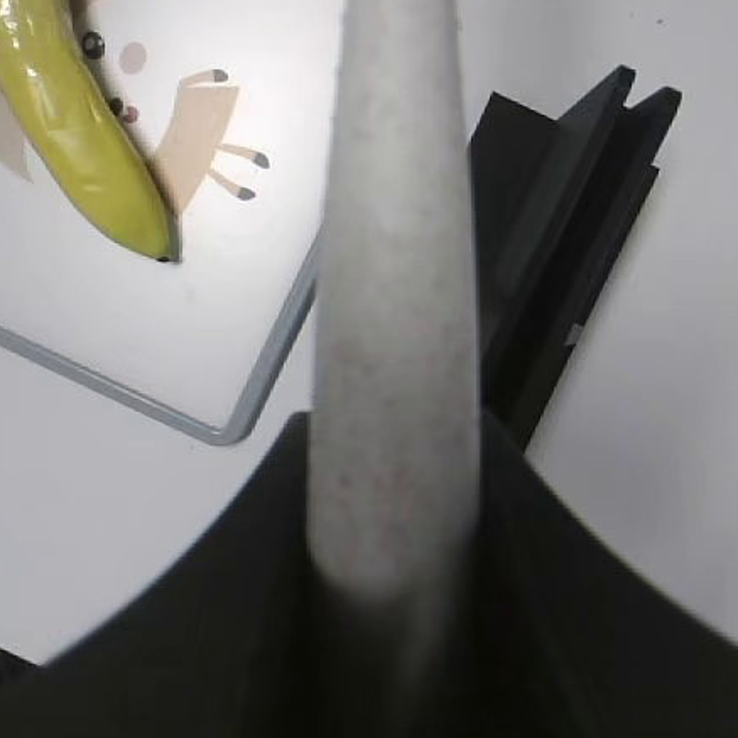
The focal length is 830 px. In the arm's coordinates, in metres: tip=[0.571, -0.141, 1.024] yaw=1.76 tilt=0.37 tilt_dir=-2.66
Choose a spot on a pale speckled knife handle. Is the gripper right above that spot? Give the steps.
Pale speckled knife handle: pixel (401, 232)
Spot straight below the gripper: (393, 475)
Offset right in the picture ~ 0.005 m
Offset up in the picture ~ 0.036 m
Picture right, in the arm's axes = (cos(yaw), sin(yaw)) = (cos(1.76), sin(1.76)) = (-0.188, 0.982)
Picture up, in the arm's axes = (-sin(yaw), cos(yaw)) = (-0.982, -0.188)
Move = offset right * picture right + offset up * picture up = 0.005 * (-0.188, 0.982) + 0.036 * (-0.982, -0.188) = (-0.036, -0.002) m
Target = tip + move = (0.571, -0.141) + (-0.036, -0.002) = (0.535, -0.143) m
Length of the move = sqrt((-0.036)**2 + (-0.002)**2) = 0.036 m
Lined up (within 0.02 m)? 0.036 >= 0.02, so no
